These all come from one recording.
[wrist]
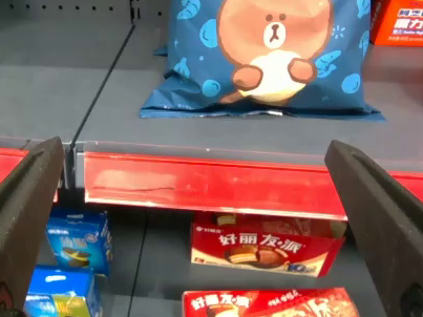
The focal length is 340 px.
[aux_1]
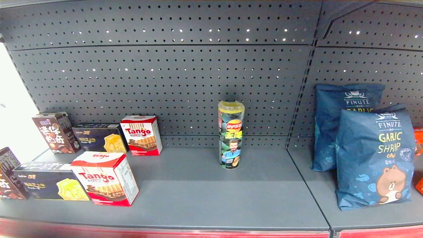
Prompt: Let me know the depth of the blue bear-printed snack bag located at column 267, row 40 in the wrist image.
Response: around 22.3 cm

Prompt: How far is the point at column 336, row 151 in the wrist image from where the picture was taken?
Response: around 12.2 cm

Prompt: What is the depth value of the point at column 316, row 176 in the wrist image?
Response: around 24.0 cm

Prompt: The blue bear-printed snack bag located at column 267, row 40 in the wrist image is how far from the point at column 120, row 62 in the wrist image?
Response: around 17.3 cm

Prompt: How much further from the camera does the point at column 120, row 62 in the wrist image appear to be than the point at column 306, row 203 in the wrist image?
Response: around 9.0 cm

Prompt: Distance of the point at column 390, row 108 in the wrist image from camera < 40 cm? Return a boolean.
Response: true

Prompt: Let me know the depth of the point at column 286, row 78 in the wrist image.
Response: around 23.2 cm

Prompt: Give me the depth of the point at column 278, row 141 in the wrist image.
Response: around 24.6 cm

